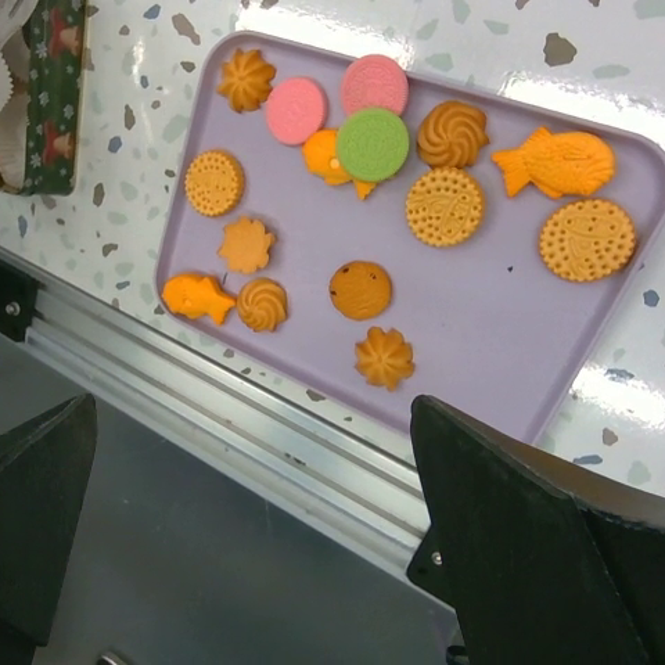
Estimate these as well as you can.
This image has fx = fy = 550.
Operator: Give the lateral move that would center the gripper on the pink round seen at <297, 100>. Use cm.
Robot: right: 2.8
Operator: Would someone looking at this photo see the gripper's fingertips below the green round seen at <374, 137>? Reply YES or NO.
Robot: YES
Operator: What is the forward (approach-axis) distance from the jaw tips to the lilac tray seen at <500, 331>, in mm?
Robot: 145
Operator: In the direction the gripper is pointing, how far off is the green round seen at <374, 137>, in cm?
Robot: 22.9
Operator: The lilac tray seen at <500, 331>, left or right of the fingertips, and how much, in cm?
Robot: right: 15.6
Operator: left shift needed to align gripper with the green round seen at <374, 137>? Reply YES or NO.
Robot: NO
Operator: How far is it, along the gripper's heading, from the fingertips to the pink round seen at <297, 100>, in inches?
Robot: 10.9
